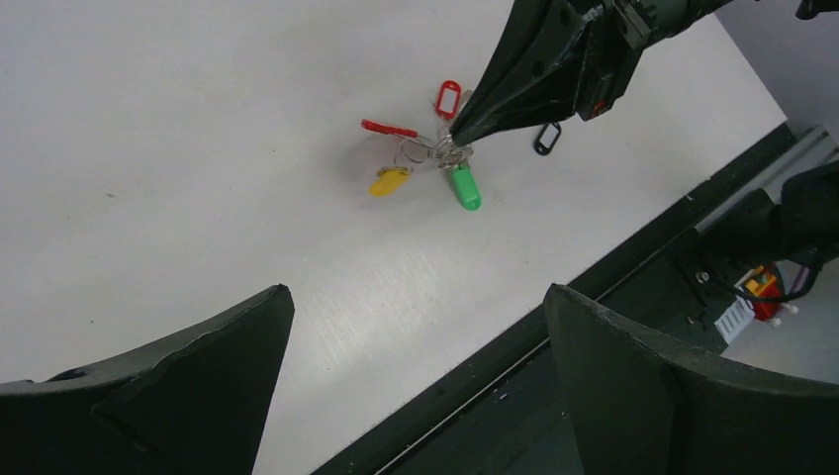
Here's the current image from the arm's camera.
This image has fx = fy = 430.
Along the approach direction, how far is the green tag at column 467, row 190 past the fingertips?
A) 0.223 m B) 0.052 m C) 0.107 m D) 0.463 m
A
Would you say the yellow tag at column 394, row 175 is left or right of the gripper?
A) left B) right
A
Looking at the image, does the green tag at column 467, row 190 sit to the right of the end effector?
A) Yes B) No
A
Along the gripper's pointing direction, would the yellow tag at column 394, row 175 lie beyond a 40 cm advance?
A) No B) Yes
A
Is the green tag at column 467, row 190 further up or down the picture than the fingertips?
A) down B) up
B
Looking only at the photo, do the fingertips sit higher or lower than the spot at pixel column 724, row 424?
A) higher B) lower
A
